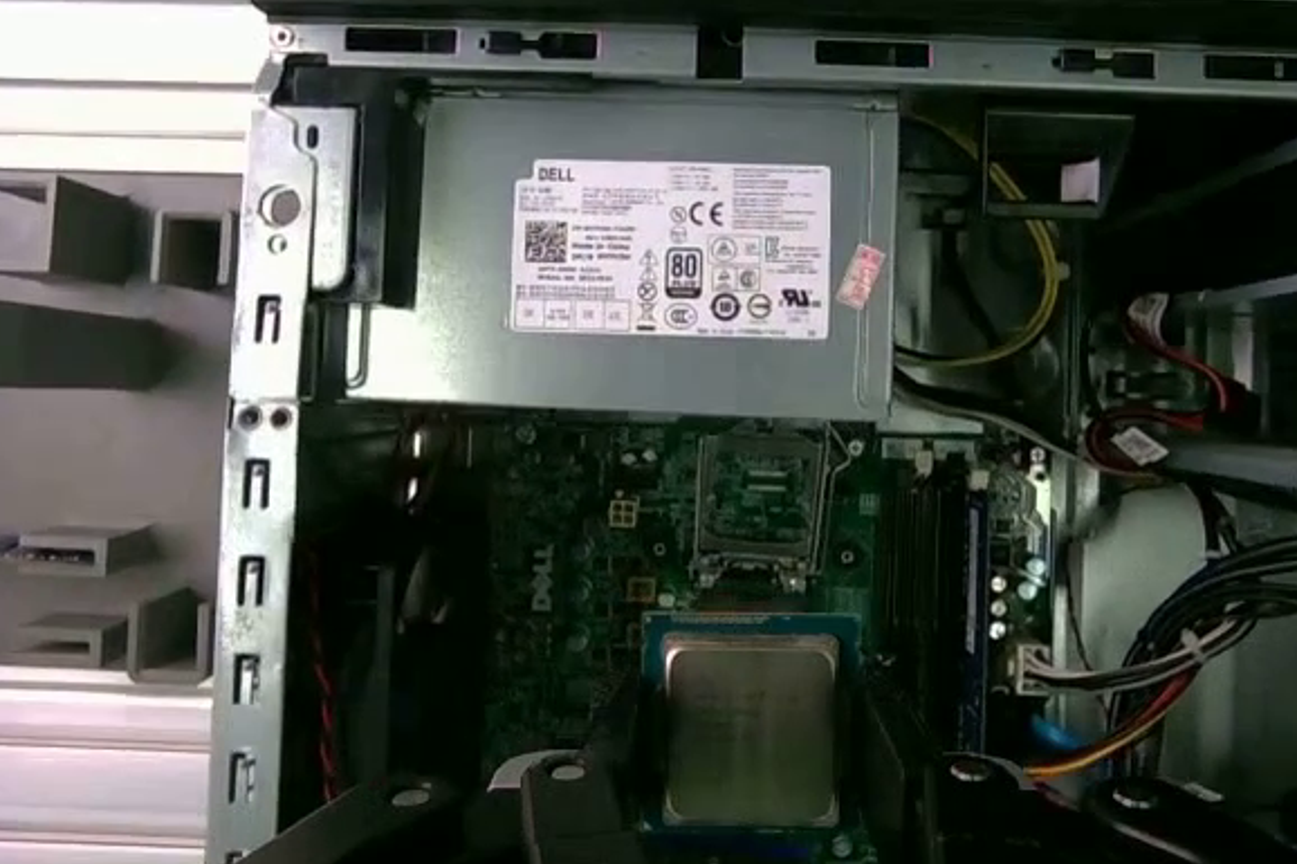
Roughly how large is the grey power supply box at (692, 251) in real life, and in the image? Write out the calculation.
Real size ~ 11.4 cm
Edges: (420, 240), (886, 259)
Size in the image = sqrt((886 - 420)**2 + (259 - 240)**2) = 466 px
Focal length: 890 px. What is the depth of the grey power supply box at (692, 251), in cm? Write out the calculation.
Distance = focal length * real size / size in the image = 890 * 11.4 / 466 = 21.8 cm
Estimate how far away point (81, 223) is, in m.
0.35
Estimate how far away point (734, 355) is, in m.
0.21
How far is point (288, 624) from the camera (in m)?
0.20
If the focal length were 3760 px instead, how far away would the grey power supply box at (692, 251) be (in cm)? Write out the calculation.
Distance = focal length * real size / size in the image = 3760 * 11.4 / 466 = 92.0 cm
